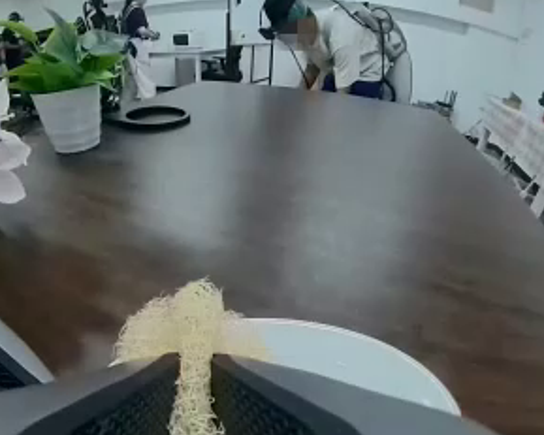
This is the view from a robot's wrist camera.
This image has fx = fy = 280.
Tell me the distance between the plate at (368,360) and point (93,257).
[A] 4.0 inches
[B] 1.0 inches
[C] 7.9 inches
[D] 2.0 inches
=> [C]
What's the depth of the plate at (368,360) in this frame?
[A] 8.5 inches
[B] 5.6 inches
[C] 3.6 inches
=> [B]
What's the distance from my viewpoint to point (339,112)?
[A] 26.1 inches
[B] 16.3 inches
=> [A]
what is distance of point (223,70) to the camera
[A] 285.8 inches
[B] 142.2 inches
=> [B]
